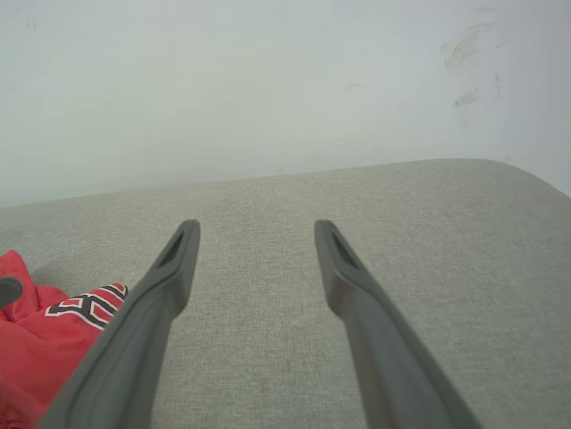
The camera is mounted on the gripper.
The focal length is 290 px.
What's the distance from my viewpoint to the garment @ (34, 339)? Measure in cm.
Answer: 16.0 cm.
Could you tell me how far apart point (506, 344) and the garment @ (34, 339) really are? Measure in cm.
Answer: 30.1 cm.
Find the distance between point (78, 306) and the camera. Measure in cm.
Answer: 19.1 cm.
